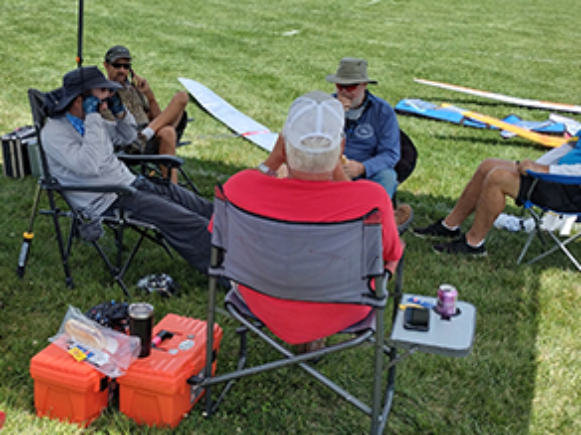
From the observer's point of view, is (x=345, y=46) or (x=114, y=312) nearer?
(x=114, y=312)

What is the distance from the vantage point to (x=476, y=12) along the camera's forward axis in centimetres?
2134

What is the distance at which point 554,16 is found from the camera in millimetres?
21427

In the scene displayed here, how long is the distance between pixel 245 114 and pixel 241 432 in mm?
5821

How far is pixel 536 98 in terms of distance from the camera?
11033 mm

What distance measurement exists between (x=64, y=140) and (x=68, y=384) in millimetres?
1776

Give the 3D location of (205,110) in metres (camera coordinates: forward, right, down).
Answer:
(8.65, -0.95, -1.20)

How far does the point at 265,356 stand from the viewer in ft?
13.2

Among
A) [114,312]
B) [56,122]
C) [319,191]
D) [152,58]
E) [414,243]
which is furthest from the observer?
[152,58]

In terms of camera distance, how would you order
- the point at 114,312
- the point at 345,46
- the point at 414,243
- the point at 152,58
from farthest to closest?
1. the point at 345,46
2. the point at 152,58
3. the point at 414,243
4. the point at 114,312

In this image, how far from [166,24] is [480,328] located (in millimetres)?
11865

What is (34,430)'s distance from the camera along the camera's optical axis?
322cm

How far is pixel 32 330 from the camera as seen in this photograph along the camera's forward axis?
4.04 meters

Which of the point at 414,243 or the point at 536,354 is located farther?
the point at 414,243

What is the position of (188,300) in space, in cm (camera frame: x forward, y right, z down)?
(448, -59, 48)

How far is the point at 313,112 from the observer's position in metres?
3.14

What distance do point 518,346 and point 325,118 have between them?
189 centimetres

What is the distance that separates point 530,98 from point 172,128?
656 centimetres

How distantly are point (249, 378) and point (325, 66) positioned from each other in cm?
898

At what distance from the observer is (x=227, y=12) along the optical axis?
1739 cm

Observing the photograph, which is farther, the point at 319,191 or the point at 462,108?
the point at 462,108

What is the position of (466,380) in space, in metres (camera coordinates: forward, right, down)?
(3.93, 0.85, 0.79)

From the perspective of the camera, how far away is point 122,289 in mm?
4506
